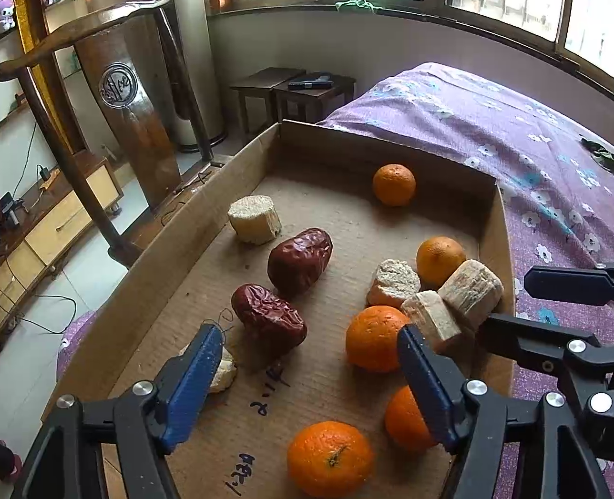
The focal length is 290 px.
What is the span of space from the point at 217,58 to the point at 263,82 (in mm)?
608

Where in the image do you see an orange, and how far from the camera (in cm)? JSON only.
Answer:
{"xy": [373, 339], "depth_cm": 13.2}

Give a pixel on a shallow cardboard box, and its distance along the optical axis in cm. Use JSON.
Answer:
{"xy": [499, 233], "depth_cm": 17.9}

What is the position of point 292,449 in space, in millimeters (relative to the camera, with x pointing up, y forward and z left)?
(-84, 102, 6)

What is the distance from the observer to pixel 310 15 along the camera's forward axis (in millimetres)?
1163

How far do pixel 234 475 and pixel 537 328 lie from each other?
0.500ft

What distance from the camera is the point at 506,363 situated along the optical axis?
0.374 feet

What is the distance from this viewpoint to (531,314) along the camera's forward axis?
0.171 meters

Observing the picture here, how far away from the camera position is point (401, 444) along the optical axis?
107 mm

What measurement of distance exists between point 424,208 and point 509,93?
1.934 feet

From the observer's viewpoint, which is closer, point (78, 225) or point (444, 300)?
point (444, 300)

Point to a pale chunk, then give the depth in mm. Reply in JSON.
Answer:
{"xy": [471, 293], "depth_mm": 137}

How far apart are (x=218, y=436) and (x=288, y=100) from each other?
136.1 cm

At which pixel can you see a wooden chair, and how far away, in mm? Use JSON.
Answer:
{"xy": [130, 86], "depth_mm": 493}

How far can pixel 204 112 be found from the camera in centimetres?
165.2

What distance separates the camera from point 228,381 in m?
0.139

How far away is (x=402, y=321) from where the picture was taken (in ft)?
0.447

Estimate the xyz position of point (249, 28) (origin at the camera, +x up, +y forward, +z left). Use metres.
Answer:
(1.314, 1.354, 0.348)

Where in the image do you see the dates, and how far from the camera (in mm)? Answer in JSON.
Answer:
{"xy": [271, 315], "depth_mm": 143}

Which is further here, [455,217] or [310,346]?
[455,217]

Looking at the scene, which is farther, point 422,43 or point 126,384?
point 422,43

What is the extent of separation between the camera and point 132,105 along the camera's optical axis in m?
0.511
